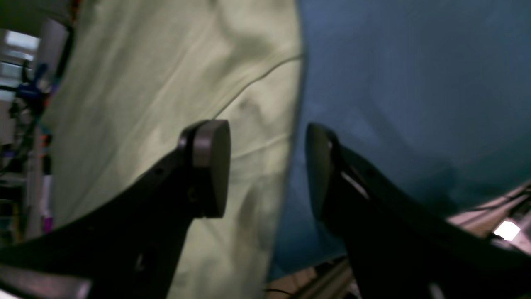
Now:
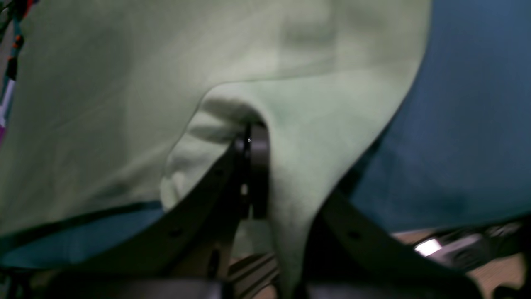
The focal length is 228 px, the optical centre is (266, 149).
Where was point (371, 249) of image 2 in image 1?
on the gripper
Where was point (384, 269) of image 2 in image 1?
on the gripper
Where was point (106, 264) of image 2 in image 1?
on the gripper
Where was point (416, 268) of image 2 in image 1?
on the gripper
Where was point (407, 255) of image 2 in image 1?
on the gripper
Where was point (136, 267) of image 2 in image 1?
on the gripper
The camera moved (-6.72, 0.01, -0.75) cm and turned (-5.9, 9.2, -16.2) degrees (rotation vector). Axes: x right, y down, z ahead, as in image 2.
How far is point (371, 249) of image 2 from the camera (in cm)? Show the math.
Match in image 1: it moves with the camera, so can't triangulate
Depth ≈ 5.3 cm
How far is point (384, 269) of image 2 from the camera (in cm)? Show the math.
Match in image 1: it moves with the camera, so can't triangulate
Depth ≈ 4.8 cm
